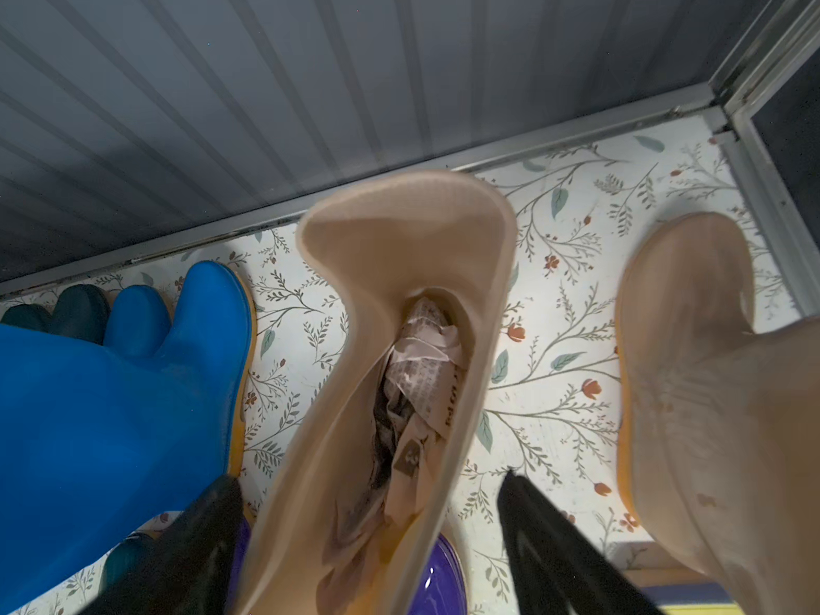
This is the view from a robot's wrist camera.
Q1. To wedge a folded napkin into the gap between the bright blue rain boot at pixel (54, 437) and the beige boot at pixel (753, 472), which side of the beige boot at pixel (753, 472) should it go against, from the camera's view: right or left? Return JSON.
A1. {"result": "left"}

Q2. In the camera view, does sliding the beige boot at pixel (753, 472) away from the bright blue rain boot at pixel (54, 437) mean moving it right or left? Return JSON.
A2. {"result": "right"}

